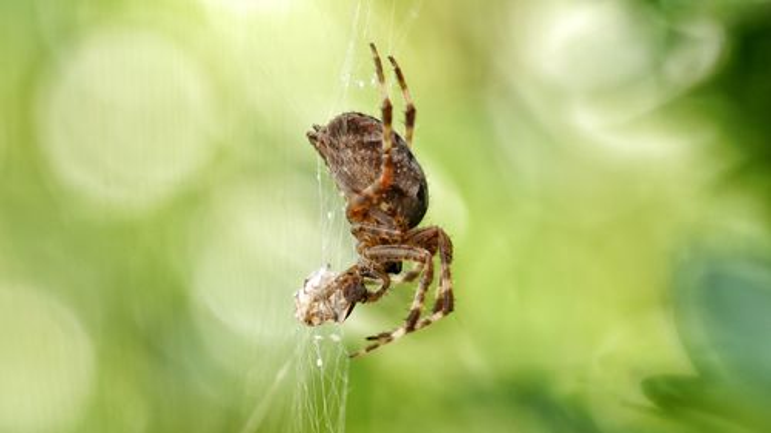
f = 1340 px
real length of the spider at [378, 219]? (in cm)
2.8
How far does the camera sit from the spider at [378, 219]? (in cm)
12.9
